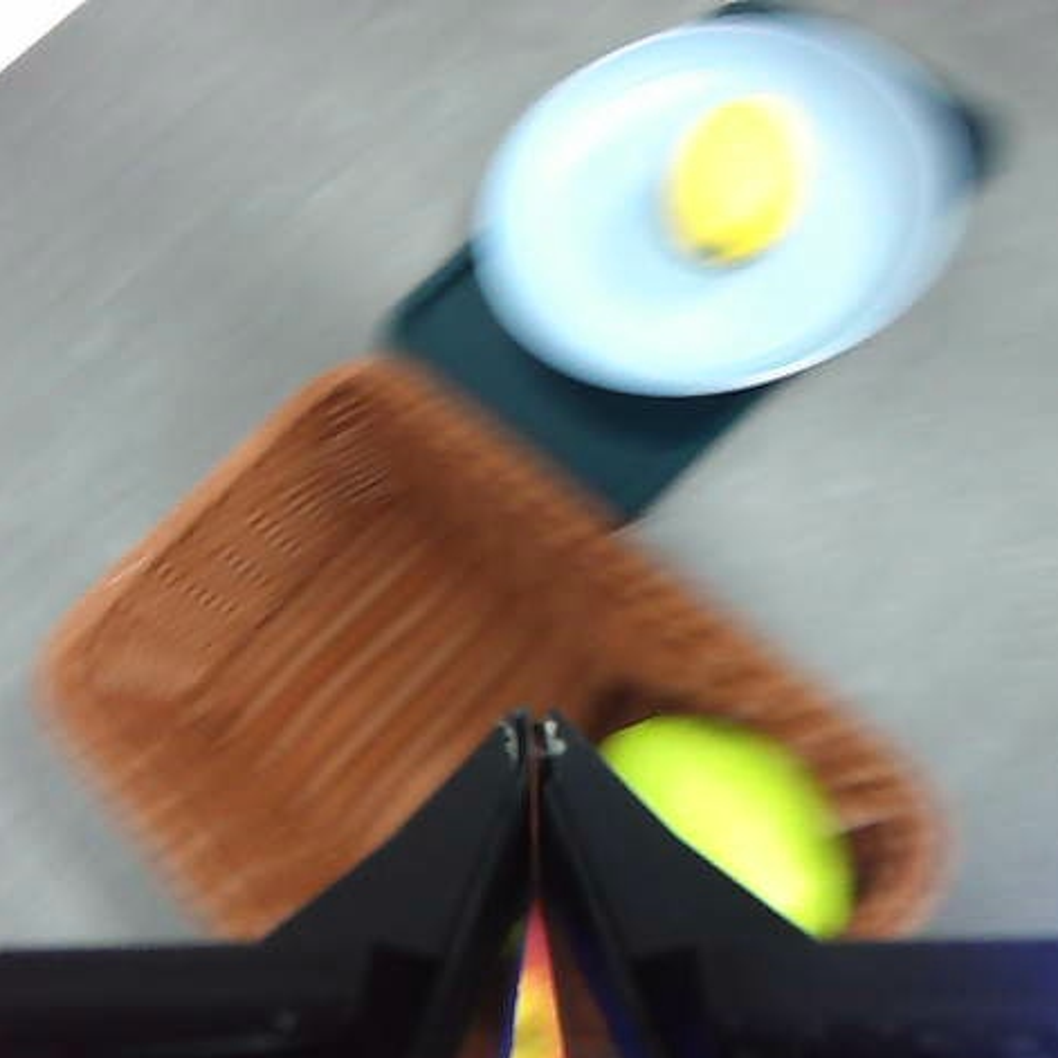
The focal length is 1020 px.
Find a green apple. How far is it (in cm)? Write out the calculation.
Location: (733, 796)
Opposite edges: (640, 723), (852, 884)
Apparent size = sqrt((852 - 640)^2 + (884 - 723)^2) = 266 px
True size: about 8.2 cm
Depth = focal length * true size / apparent size = 1020 * 8.2 / 266 = 31.4 cm
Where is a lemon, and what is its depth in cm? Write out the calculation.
Location: (737, 167)
Opposite edges: (735, 99), (735, 261)
Apparent size = 261 - 99 = 162 px
True size: about 6.5 cm
Depth = focal length * true size / apparent size = 1020 * 6.5 / 162 = 40.9 cm
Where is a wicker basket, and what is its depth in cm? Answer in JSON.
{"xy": [378, 578], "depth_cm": 44.0}
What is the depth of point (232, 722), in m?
0.429
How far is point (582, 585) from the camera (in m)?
0.381
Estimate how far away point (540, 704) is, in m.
0.403
